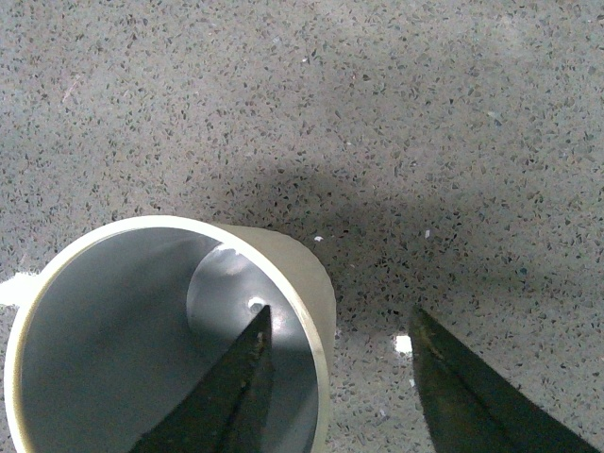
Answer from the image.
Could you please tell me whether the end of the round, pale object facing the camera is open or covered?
The end facing the camera is open.

The spot at <367, 122> is how far from the camera? Tell me briefly.
Roughly 175 millimeters from the viewpoint.

Could you work out the distance between the cup seen at <122, 312> and the spot at <472, 125>? Tell me briefly.
Just about 163 millimeters.

Quick check: how far is the spot at <7, 192> from the spot at <420, 182>? Tell me briefly.
Looks like 214 millimeters.

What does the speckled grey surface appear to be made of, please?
It appears to be made of stone or a stone-like material such as terrazzo.

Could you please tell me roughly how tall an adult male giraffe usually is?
An adult male giraffe is usually about 5 to 5.5 metres tall.

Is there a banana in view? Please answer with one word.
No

